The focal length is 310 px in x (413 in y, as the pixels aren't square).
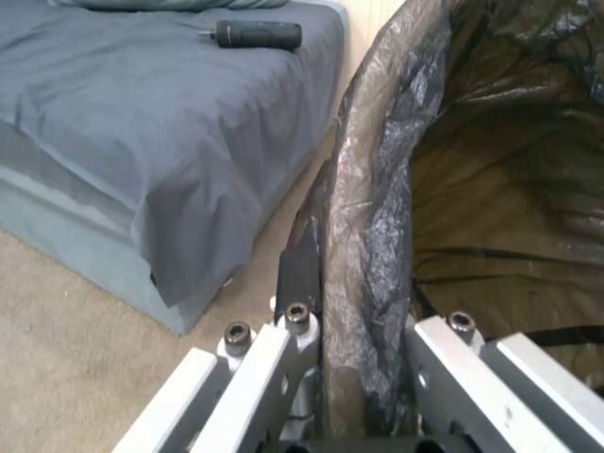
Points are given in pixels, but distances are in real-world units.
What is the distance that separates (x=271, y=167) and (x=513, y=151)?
1.415ft

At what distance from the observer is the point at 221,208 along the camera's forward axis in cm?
42.9

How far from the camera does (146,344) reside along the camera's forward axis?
1.728 feet

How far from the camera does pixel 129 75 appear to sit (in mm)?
495

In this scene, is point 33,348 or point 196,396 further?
point 33,348

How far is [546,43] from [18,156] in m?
0.602

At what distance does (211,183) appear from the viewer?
412 mm

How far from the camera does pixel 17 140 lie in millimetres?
418

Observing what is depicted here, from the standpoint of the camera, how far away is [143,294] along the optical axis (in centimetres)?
51.0

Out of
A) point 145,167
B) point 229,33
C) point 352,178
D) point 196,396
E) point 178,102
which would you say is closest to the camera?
point 196,396

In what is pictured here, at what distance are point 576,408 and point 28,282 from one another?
78.3 cm

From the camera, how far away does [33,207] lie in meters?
0.543

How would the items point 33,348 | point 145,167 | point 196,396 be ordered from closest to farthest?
point 196,396, point 145,167, point 33,348

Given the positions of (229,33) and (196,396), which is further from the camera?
(229,33)

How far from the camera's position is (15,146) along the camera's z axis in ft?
1.418

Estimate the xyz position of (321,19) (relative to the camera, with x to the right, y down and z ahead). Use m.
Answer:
(0.055, -0.404, 0.783)

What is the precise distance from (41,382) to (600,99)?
26.37 inches

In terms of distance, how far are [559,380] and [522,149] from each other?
0.160 metres

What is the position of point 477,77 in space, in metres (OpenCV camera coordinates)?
(0.095, -0.061, 0.163)

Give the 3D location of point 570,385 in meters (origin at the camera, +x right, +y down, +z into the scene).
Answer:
(0.063, 0.027, 0.071)

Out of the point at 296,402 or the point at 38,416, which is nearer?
the point at 296,402

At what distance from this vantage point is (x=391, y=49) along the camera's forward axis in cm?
11.2
